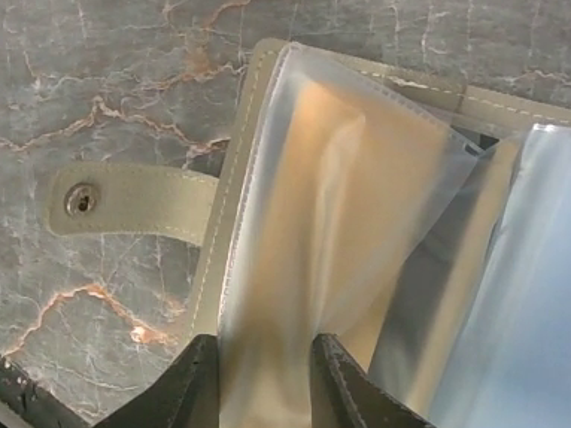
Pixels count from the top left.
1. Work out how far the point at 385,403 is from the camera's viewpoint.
0.098m from the camera.
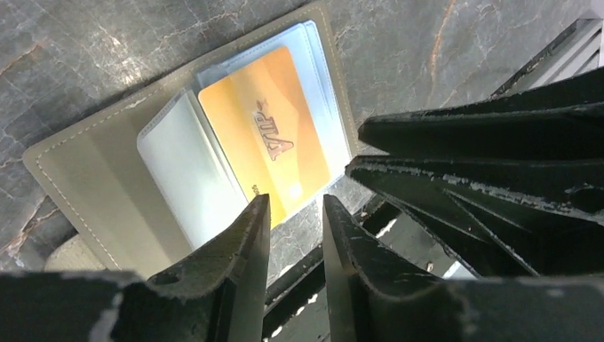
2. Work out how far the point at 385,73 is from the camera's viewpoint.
0.263m from the camera.
